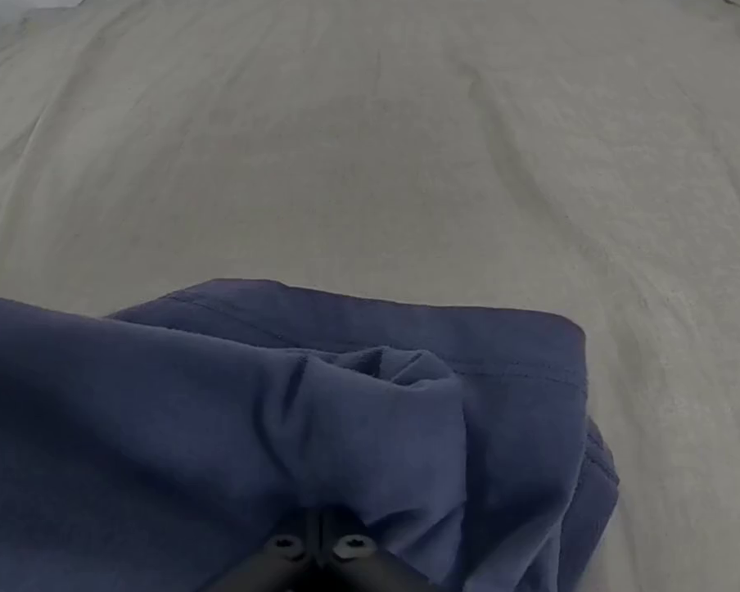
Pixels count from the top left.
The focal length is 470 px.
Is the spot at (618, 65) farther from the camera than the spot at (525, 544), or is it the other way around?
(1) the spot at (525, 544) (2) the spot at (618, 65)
2
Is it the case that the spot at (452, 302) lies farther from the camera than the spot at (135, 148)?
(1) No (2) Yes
1
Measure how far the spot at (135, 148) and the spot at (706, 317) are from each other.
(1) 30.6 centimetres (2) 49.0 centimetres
1
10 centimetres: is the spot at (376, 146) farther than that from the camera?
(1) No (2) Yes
2
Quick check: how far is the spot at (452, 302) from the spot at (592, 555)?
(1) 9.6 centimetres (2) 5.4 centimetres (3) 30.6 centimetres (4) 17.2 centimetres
1
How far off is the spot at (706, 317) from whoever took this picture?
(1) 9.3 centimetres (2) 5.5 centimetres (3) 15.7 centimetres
3
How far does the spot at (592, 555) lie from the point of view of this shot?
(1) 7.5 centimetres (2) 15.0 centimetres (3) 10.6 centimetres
3
